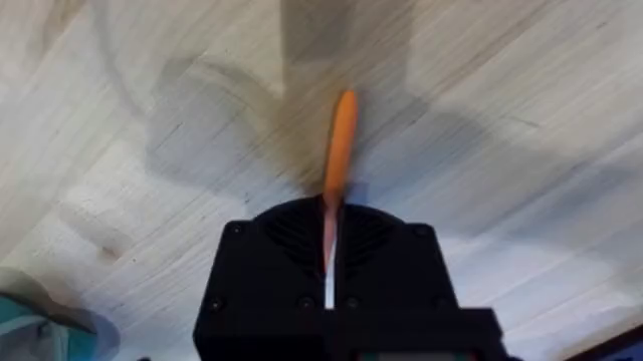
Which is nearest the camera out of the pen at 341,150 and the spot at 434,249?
The spot at 434,249, it seems.

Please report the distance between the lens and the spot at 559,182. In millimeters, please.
208 mm from the camera.

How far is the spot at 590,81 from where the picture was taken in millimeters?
Estimated at 181 mm.

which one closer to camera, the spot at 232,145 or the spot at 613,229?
I'd say the spot at 232,145.

